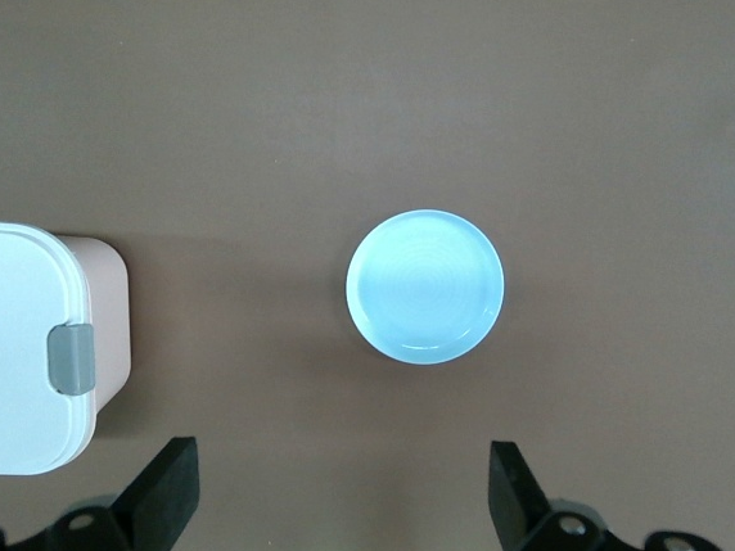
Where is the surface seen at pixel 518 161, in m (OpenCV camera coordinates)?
(0.177, -0.134, 0.575)

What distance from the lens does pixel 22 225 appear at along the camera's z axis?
1.450 feet

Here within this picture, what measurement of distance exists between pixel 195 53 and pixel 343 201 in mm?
234

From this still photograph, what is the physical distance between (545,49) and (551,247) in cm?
22.7

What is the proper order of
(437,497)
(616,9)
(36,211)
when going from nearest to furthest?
1. (616,9)
2. (36,211)
3. (437,497)

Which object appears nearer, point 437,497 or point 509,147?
point 509,147

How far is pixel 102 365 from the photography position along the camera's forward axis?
512 mm

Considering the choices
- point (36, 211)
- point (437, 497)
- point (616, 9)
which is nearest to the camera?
point (616, 9)

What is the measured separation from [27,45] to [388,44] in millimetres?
405

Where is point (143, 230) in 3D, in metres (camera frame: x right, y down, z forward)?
(-0.265, -0.053, 0.592)

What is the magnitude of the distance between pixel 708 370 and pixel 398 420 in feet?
1.303

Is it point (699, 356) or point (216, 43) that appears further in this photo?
point (699, 356)

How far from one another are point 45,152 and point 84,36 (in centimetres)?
13.8

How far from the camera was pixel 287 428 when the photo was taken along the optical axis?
63.0 cm

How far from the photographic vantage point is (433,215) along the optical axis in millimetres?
575

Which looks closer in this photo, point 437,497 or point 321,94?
point 321,94

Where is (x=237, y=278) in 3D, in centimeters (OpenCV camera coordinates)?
(-15.6, 0.3, 60.1)

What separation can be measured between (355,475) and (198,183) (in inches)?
16.20

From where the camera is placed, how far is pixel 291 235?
59.2 centimetres

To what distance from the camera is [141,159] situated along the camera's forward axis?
1.900 ft

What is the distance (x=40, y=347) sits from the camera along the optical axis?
0.454 m

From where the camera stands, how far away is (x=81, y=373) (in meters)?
0.460

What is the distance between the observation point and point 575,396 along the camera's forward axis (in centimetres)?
62.0
